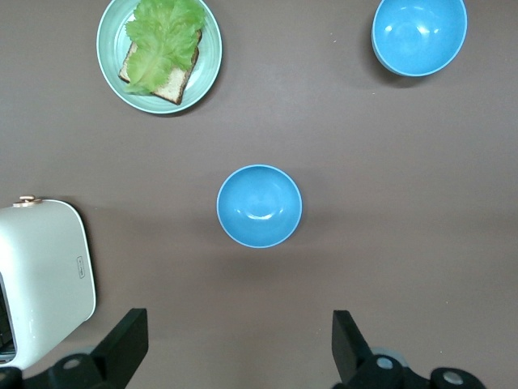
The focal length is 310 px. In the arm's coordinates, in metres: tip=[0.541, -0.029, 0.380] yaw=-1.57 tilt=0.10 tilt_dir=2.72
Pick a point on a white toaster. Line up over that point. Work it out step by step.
White toaster: at (40, 276)
Spot straight below the gripper: (264, 194)
Gap right in the picture ≈ -0.319 m
Gap up in the picture ≈ -0.096 m
Picture right, in the arm's axes = (cos(yaw), sin(yaw)) = (cos(-1.57), sin(-1.57)) = (0.001, -1.000)
Picture up, in the arm's axes = (-sin(yaw), cos(yaw)) = (1.000, 0.001)
Move = gap right × picture right + gap up × picture up = -0.319 × (0.001, -1.000) + (-0.096) × (1.000, 0.001) = (-0.096, 0.319) m
New position = tip + move = (0.541, -0.029) + (-0.096, 0.319) = (0.445, 0.290) m
Length of the move = √((-0.096)² + 0.319²) = 0.333 m
Lined up to begin with (within 0.02 m)? 0.333 ≥ 0.02, so no
